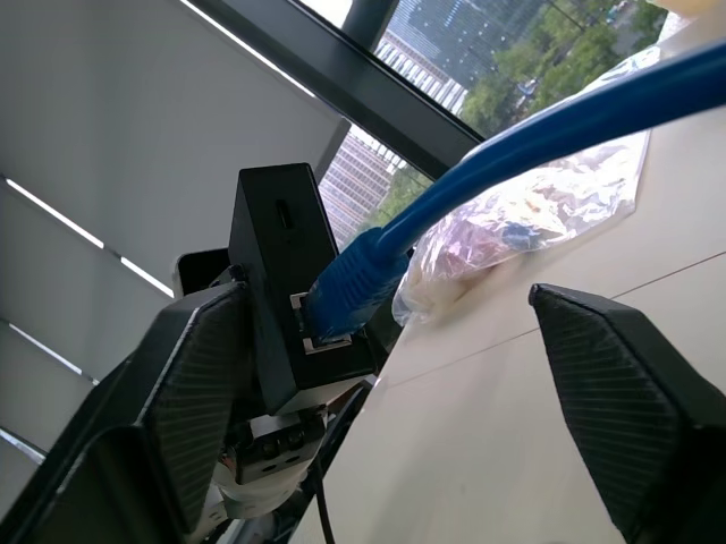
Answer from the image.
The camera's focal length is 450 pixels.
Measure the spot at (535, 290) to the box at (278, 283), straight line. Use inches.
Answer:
2.3 in.
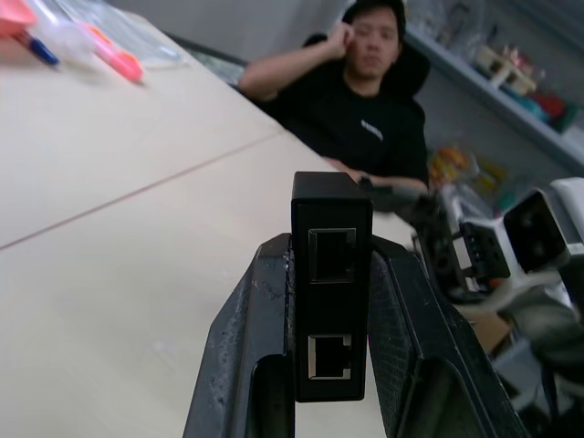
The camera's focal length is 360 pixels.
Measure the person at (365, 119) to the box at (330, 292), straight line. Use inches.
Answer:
40.9 in.
